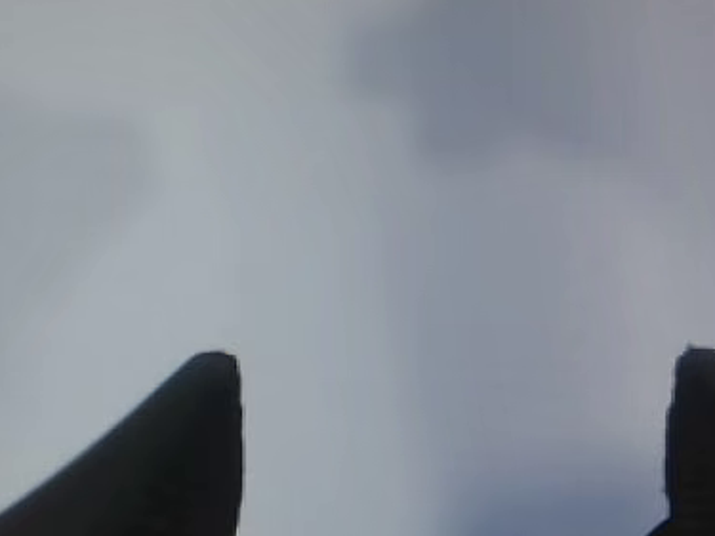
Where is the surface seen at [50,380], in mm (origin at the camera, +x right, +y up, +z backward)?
(-87, -31, -283)

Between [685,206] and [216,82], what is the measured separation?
5.99 inches

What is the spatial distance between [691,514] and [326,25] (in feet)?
0.675

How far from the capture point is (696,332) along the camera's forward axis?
0.970 feet

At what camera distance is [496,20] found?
28.6 cm

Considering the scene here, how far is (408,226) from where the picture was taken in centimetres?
28.7

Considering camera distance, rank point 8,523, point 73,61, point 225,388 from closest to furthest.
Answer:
1. point 8,523
2. point 225,388
3. point 73,61

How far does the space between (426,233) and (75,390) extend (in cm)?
11.1

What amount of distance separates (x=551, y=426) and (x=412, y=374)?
0.153 ft

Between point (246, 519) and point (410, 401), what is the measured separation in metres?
0.058

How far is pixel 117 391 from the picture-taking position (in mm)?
284

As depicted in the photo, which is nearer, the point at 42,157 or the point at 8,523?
the point at 8,523

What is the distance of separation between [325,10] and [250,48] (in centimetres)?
2.5

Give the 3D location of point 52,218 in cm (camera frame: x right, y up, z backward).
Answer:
(-8.7, 1.5, -28.0)

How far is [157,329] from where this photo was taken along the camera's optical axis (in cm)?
28.4

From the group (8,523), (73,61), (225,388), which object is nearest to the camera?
(8,523)

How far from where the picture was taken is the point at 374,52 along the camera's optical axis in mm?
284

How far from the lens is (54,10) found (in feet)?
0.910

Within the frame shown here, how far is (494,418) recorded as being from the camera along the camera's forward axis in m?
0.292

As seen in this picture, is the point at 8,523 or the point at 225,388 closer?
the point at 8,523

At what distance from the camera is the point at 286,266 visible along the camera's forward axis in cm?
28.6

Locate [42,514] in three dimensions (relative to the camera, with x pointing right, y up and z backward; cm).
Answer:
(-2.7, -2.1, -8.7)

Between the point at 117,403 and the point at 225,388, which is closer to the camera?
the point at 225,388
